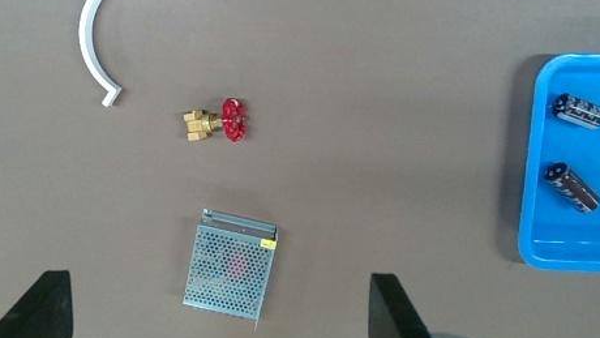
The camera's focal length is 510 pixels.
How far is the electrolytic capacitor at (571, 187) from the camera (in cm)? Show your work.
Physical size ≈ 6.9 cm
Opposite edges: (549, 166), (594, 208)
Size in pixels = √((594 − 549)² + (208 − 166)²) = 62 px
Depth = focal length × physical size ÷ size in pixels = 510 × 6.9 ÷ 62 = 56.8 cm
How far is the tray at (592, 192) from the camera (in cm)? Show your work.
Physical size ≈ 26.3 cm
Opposite edges: (592, 55), (592, 270)
Size in pixels = 270 − 55 = 215 px
Depth = focal length × physical size ÷ size in pixels = 510 × 26.3 ÷ 215 = 62.4 cm
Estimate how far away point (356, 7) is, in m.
0.606
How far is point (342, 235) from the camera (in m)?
0.653
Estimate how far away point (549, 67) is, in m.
0.569
